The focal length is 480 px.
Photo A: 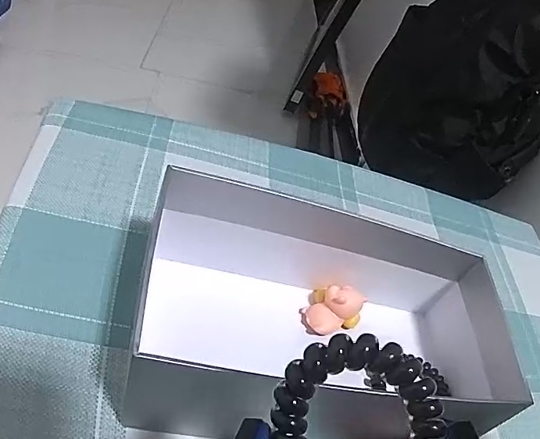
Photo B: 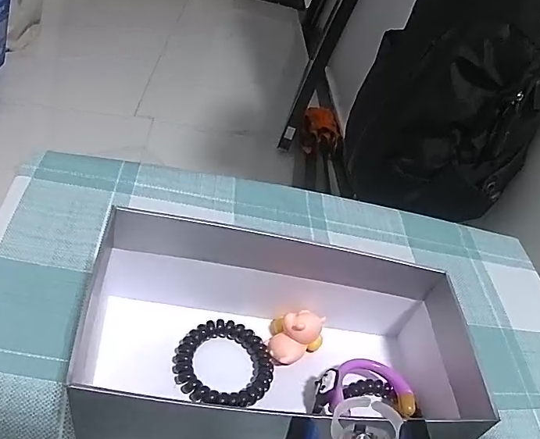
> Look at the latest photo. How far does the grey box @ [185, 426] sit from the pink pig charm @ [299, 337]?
9.8cm
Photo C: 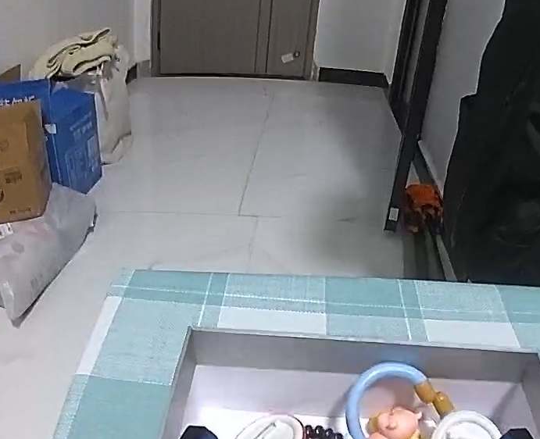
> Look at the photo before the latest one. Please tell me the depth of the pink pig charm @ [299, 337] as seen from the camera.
24.7cm
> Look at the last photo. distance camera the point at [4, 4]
114.8cm
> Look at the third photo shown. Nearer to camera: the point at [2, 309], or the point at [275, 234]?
the point at [2, 309]
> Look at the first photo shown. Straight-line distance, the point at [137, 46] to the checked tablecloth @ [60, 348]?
116.7cm
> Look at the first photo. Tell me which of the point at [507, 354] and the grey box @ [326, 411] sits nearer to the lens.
the grey box @ [326, 411]
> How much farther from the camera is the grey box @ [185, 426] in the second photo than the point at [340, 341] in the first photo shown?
5.4cm
